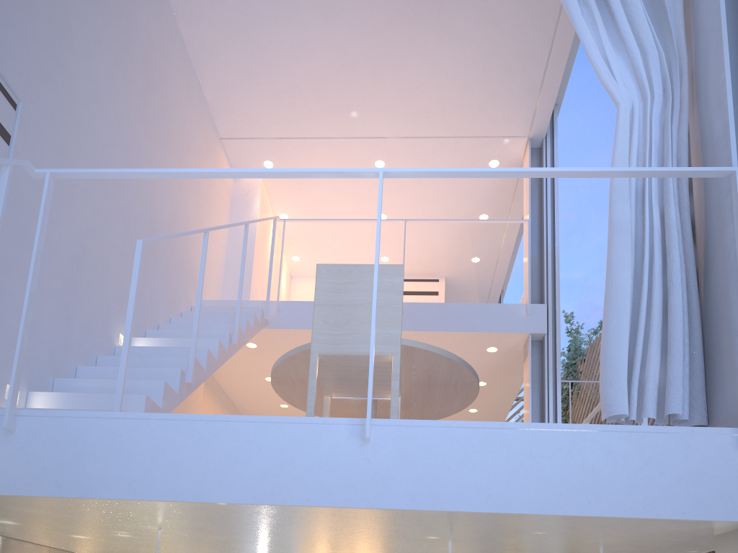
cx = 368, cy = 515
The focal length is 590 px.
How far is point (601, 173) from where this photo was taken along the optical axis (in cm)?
111

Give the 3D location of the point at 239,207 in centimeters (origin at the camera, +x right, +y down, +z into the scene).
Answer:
(-79, -188, 362)

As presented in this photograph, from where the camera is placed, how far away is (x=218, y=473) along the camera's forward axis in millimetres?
1062

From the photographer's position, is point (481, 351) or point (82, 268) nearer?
point (82, 268)

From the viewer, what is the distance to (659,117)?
128 cm

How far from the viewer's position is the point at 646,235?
1218mm

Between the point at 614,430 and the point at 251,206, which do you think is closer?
the point at 614,430

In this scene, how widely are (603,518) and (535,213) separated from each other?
285 centimetres

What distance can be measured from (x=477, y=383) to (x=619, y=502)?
0.76m

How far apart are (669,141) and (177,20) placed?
2594 mm

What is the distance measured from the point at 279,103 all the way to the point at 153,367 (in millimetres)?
2042

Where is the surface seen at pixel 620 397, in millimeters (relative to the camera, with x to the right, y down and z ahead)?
(483, -224, 1137)

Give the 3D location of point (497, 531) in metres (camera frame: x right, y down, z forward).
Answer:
(0.26, 0.03, 1.21)

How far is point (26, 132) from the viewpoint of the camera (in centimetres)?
173

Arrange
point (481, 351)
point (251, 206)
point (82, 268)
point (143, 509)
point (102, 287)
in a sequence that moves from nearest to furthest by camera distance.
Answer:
point (143, 509), point (82, 268), point (102, 287), point (481, 351), point (251, 206)

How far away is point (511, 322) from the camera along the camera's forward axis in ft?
10.1

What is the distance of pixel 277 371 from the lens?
1655mm

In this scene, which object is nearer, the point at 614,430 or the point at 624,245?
the point at 614,430

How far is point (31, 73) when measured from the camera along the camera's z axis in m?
1.74

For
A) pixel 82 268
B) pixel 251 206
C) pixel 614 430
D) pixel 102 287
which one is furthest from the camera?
pixel 251 206

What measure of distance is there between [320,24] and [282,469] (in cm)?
274

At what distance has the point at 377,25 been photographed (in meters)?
2.71

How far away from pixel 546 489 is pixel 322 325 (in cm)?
60
